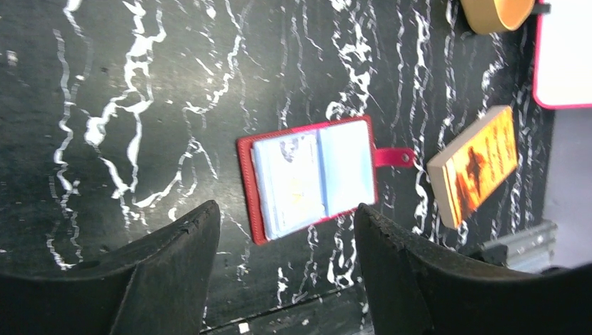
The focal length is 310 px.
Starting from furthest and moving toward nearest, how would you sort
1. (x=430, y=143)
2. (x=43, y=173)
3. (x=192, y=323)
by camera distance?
(x=430, y=143) → (x=43, y=173) → (x=192, y=323)

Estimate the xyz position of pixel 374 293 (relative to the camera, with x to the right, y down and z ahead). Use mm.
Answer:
(29, 46, 114)

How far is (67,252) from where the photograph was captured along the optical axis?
0.222 m

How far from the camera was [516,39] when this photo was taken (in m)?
0.494

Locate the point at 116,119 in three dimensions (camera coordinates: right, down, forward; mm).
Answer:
(-135, -36, 229)

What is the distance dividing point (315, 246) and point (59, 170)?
0.242 m

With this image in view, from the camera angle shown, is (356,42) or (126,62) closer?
(126,62)

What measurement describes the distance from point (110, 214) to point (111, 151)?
0.159ft

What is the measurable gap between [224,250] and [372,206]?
7.26 inches

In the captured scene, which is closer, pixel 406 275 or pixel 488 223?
pixel 406 275

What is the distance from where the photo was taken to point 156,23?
0.770ft

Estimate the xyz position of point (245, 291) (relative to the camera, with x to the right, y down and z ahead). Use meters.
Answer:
(-0.050, 0.122, 0.302)

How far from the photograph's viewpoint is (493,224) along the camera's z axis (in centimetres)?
52.9

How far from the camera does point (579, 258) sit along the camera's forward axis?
61.4cm

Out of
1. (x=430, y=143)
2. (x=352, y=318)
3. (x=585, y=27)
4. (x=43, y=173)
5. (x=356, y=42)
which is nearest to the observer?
(x=43, y=173)

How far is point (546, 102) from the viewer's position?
1.587 feet

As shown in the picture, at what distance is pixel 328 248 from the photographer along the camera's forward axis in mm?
349

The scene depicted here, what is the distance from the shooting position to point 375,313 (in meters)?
0.112

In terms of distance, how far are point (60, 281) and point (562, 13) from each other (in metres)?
0.644

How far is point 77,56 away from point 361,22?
267 millimetres

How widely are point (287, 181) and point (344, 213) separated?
9.5 cm

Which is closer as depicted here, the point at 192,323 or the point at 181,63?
the point at 192,323

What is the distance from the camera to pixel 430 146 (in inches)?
16.41
